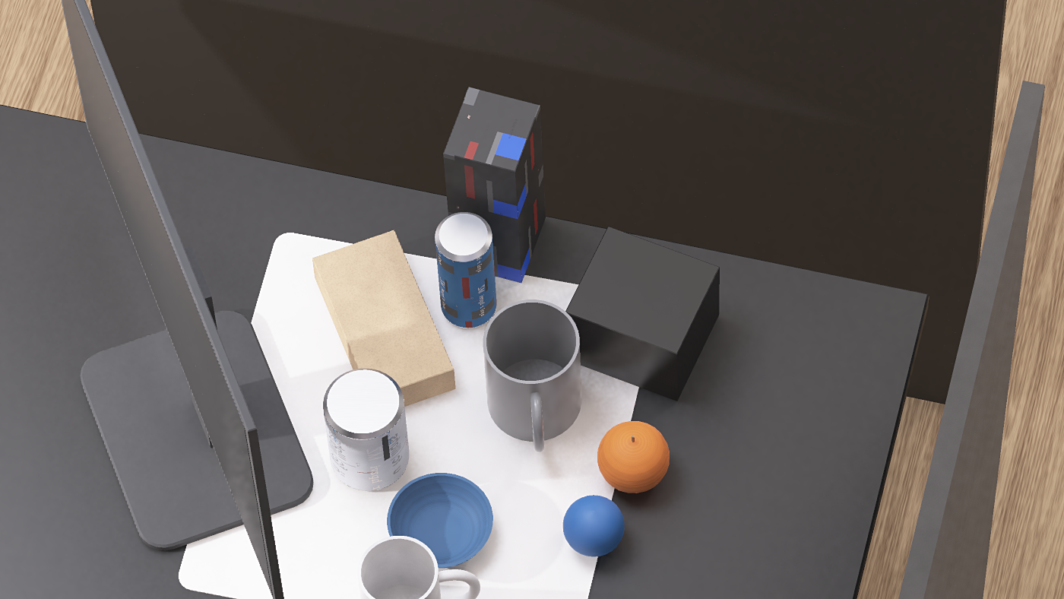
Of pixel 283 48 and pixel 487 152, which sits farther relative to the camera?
pixel 283 48

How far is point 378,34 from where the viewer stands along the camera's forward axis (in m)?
4.993

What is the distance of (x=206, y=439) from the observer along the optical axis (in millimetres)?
4528

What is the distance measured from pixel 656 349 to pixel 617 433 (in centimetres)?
8.6

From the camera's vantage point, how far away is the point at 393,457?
4.466m

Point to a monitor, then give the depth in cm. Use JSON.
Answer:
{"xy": [182, 369], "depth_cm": 441.6}

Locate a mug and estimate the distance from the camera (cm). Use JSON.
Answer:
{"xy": [533, 371], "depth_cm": 456.2}

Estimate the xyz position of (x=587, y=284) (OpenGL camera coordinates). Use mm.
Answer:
(51, 14, -4505)

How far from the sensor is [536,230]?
181.90 inches

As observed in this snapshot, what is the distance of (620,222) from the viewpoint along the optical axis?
17.064 ft

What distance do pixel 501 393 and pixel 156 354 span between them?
0.344 m

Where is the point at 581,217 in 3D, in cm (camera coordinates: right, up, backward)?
(5.3, 8.9, -521.2)

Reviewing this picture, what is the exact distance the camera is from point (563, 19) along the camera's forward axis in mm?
4879

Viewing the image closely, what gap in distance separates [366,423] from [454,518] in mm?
138

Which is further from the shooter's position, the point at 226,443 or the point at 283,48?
the point at 283,48

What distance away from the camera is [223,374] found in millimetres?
4044

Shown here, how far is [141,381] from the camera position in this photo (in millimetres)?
4561

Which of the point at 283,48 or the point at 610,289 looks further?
the point at 283,48

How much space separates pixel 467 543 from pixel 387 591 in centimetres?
8.7
